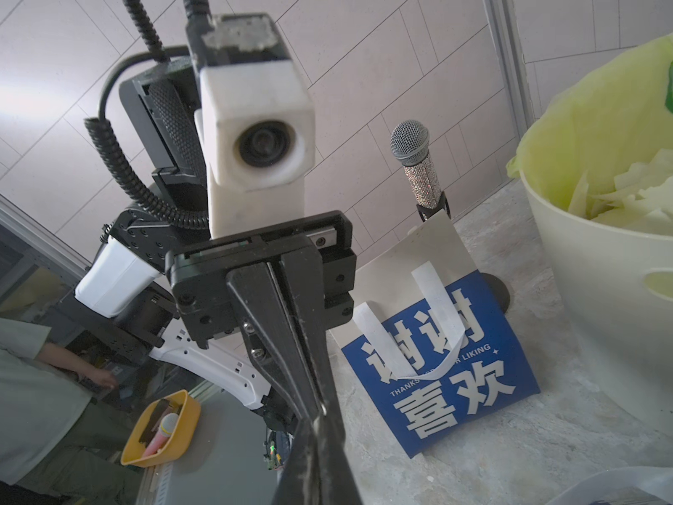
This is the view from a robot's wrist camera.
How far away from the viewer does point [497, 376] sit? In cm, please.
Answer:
Approximately 37.3 cm
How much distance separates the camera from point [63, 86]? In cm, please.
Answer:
Approximately 50.1 cm
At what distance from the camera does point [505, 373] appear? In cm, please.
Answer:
Approximately 37.2 cm
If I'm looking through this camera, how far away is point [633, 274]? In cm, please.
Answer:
Approximately 20.4 cm
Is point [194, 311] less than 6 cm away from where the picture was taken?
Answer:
Nope
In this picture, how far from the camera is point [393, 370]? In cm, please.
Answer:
Approximately 37.3 cm
